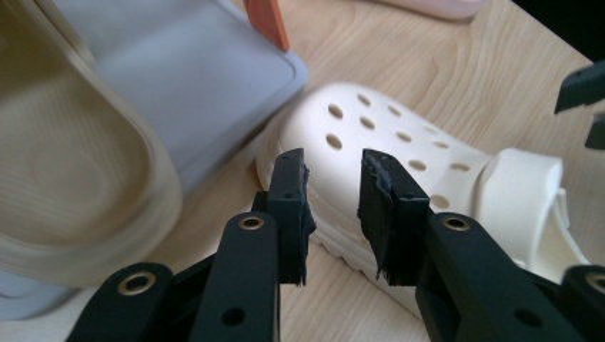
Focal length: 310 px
**Which has the larger depth value, the point at (99, 174) or the point at (179, 171)?**
The more distant is the point at (179, 171).

**Let me check the distance from the tan foam slipper at pixel (67, 164) to the point at (99, 174). I need it in cm.**
It comes to 1.5 centimetres.

**How far away from the viewer does the tan foam slipper at pixel (67, 164) sit, in cm?**
It's about 14.6 centimetres away.

**how far away is the point at (13, 203) from the camera in this shot
I need it in cm.**
12.9 centimetres from the camera.

**Tell me the distance from the viewpoint to the point at (481, 141). I need it in cm.**
Roughly 28.5 centimetres.

**How far off is the point at (534, 166) from whoever took this picture, in cm?**
Approximately 14.5 centimetres.

**Answer this for the image: the point at (114, 213) closer to the camera than the point at (324, 291)? True or false?**
true

